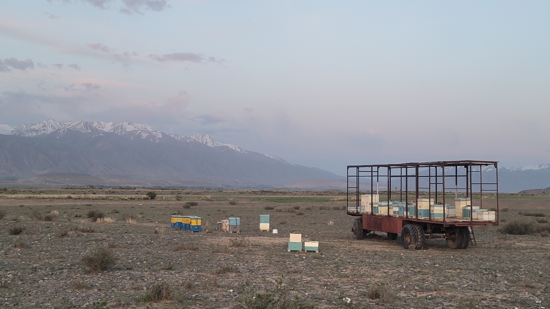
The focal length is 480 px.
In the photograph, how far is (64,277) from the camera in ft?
46.5

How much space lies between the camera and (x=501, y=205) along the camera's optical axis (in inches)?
2314

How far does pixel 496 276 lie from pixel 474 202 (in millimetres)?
49616

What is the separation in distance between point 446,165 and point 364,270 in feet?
23.0

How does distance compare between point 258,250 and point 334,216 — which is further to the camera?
point 334,216

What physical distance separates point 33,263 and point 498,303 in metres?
14.0

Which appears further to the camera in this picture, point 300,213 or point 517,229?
point 300,213

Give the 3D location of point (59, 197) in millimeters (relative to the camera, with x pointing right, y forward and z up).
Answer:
(-31266, 69625, -6289)

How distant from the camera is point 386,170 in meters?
24.7

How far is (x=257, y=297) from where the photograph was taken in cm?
1041

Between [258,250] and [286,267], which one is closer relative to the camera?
[286,267]

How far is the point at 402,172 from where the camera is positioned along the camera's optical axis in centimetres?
2684

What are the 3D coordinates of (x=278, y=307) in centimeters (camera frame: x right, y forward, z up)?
(7, 1076, -343)

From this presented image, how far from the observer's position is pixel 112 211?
1731 inches

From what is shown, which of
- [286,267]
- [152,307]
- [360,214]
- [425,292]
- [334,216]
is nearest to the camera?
[152,307]

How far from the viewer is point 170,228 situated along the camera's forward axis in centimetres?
2980

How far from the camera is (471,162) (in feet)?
62.9

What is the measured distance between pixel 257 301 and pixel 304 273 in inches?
186

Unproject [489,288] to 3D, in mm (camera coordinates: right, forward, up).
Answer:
(5833, 13062, -3656)

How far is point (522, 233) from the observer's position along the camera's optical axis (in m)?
28.0

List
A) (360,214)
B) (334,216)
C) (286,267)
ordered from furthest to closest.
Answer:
(334,216), (360,214), (286,267)

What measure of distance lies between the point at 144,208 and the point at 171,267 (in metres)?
37.3

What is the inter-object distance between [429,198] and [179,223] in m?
15.2
